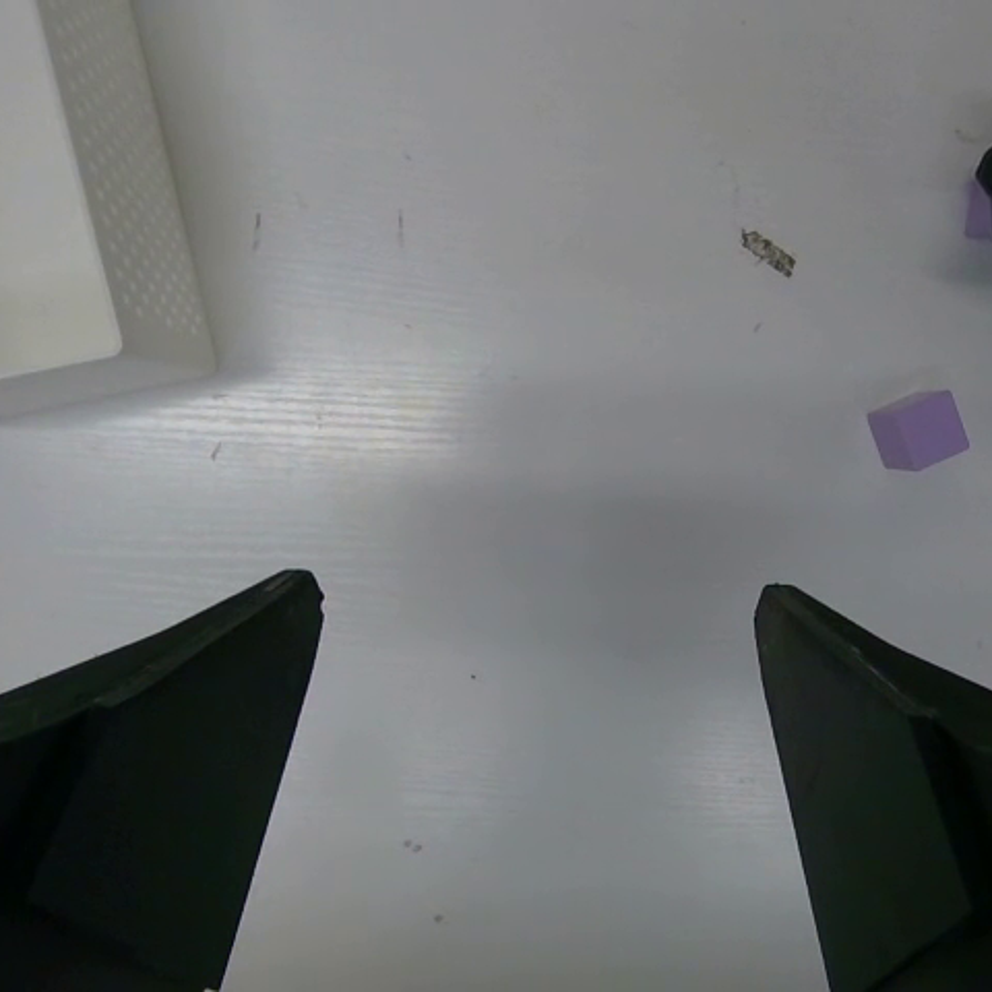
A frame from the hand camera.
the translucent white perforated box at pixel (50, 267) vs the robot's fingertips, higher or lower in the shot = Higher
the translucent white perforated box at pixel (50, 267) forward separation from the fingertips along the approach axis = 224 mm
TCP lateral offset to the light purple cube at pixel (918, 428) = Right: 168 mm
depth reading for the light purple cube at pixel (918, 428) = 375 mm
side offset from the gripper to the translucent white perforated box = Left: 225 mm
